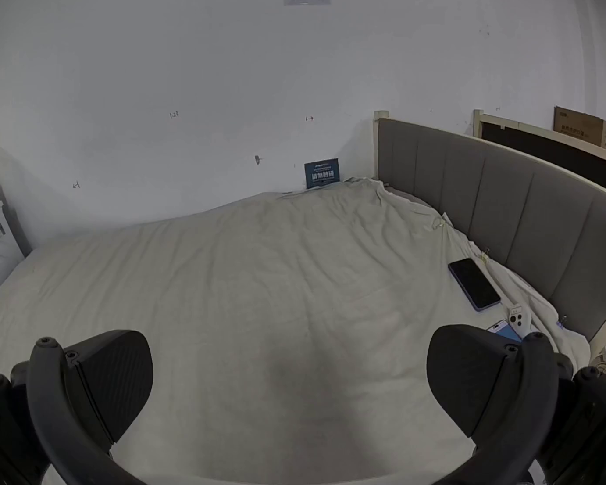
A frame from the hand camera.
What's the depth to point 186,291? 0.640m
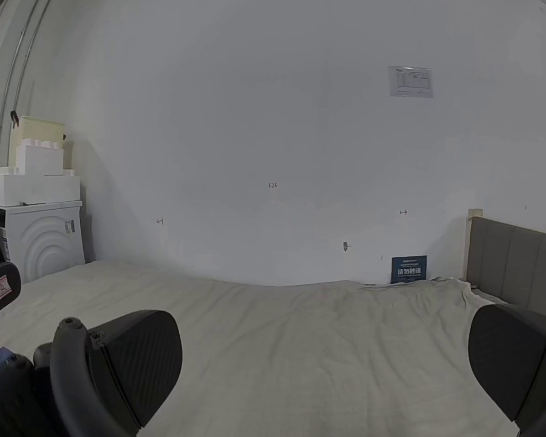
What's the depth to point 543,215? 0.898m
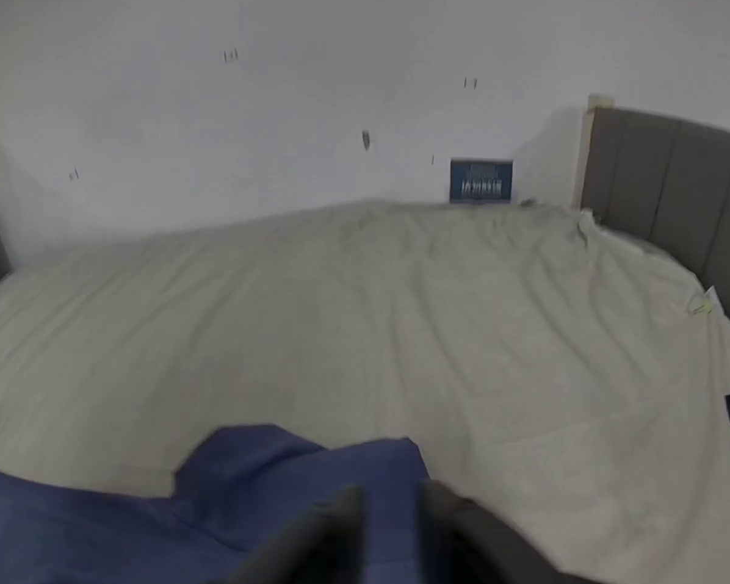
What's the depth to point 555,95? 0.774m
